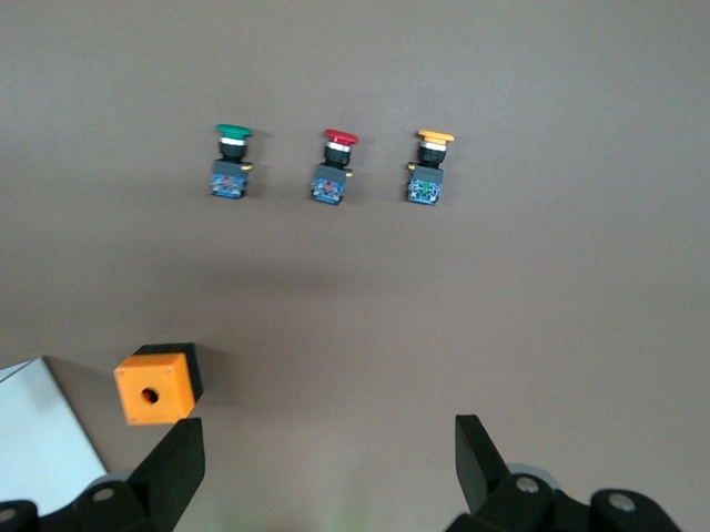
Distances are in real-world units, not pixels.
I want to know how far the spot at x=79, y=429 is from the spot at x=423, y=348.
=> 49.0 cm
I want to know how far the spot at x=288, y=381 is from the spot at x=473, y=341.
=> 24.8 cm
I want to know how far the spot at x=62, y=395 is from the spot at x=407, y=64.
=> 61.8 cm
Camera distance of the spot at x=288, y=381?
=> 57.4 cm
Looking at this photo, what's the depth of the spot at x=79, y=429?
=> 59.3 cm
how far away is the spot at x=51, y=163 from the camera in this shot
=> 50.3 cm
